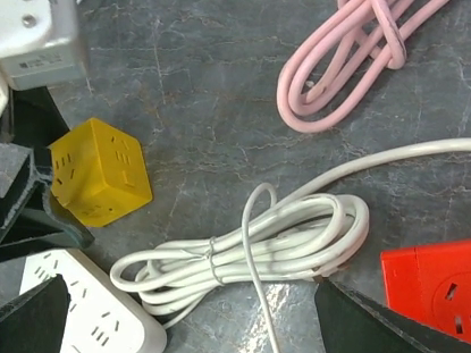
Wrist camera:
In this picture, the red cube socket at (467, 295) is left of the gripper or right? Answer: right
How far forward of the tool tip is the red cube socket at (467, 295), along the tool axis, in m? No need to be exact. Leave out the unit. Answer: 0.02
